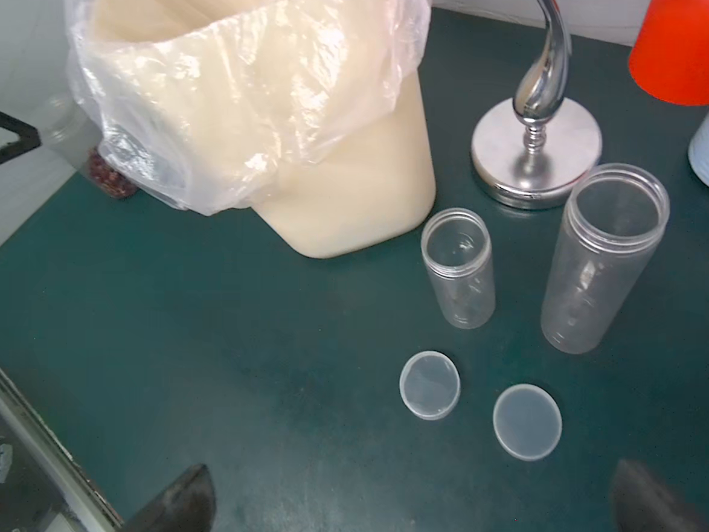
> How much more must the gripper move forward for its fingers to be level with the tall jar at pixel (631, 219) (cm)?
The tall jar at pixel (631, 219) is 17.5 centimetres ahead.
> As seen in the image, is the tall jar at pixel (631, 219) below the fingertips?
No.
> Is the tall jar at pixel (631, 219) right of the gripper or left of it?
Right, as far as I can tell.
